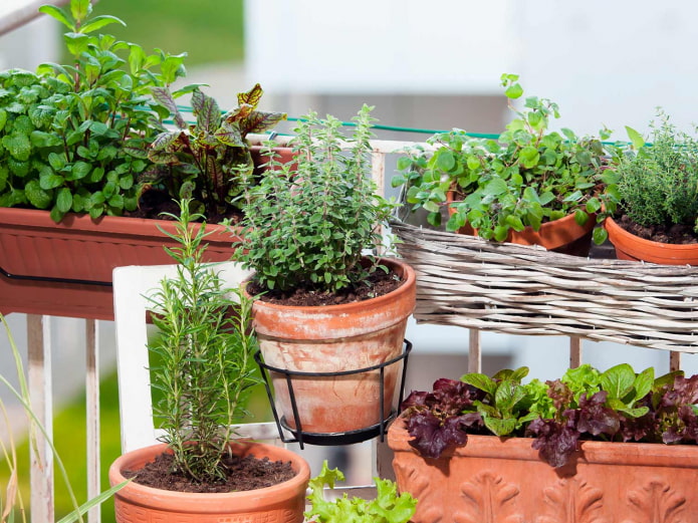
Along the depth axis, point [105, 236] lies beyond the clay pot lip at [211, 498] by 0.4 m.
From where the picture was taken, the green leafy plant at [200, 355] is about 1.4 m away.
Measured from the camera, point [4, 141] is 1.6 m away.
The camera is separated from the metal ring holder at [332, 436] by 1.5 m.
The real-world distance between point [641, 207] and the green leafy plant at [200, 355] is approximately 0.5 m.
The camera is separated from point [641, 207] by 1.5 m.
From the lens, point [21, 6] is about 1.8 m away.
